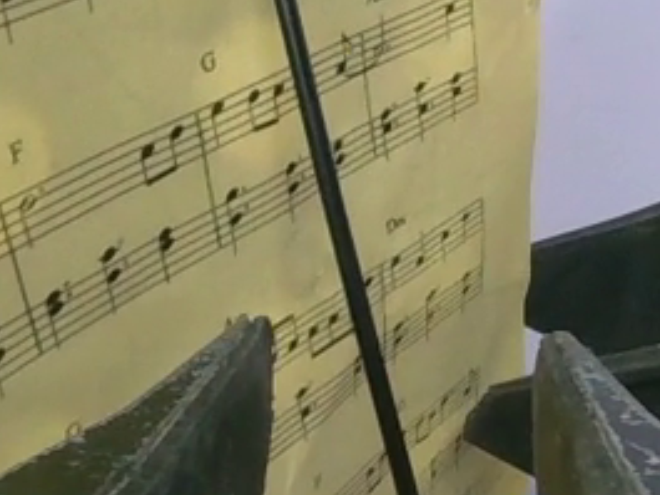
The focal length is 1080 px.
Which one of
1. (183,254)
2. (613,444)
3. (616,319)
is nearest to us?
(613,444)

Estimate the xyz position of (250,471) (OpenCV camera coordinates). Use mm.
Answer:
(-9, 26, 129)

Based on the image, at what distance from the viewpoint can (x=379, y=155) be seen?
176 millimetres

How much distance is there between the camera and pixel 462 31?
7.18 inches

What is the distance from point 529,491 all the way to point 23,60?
0.18 metres

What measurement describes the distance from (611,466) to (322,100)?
8.4cm

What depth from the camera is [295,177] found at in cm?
16.1

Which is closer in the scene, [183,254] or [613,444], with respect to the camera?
[613,444]

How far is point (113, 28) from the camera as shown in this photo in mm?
130

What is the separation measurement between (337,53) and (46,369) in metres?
0.06

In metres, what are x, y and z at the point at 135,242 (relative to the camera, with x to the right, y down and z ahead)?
(-0.025, -0.001, 0.143)

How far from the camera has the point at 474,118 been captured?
192 mm

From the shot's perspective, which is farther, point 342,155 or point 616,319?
point 616,319

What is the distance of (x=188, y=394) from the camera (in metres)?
0.12

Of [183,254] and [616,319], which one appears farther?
[616,319]

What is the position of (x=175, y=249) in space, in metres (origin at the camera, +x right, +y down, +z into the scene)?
(-0.020, 0.000, 0.148)

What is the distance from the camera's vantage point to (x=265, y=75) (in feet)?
0.49

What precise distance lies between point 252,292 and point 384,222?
3.0 centimetres

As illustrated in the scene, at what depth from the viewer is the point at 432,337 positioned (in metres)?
0.20

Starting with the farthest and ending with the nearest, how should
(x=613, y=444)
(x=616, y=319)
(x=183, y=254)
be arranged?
(x=616, y=319) > (x=183, y=254) > (x=613, y=444)

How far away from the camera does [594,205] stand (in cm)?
75.2

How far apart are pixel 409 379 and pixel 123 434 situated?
10.5 centimetres

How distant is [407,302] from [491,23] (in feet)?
0.17
